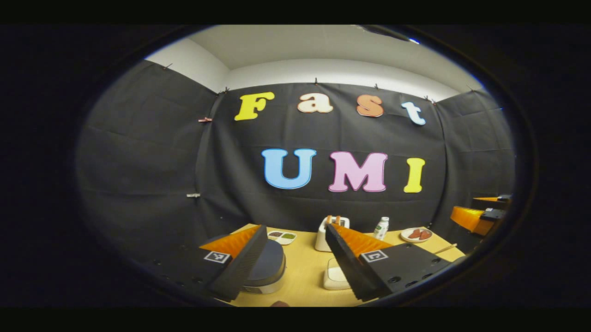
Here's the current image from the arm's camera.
Range to the point at (358, 262) in inches? A rough figure will do.
3 inches, roughly.
How much extra distance from the camera does the point at (215, 108) have compared with the point at (195, 85) in inches? A rough figure will do.
10 inches farther.
Find the distance between the point at (262, 172) and the camera. In inches, please. A rough figure will do.
The camera is 37 inches from the point at (262, 172).
What's the z-distance of the point at (411, 114) from the camera in inches? A rough figure will do.
The point at (411, 114) sits about 29 inches away.
In this picture, how far from the camera is the point at (418, 203) in inches? A rough figure will do.
26 inches.
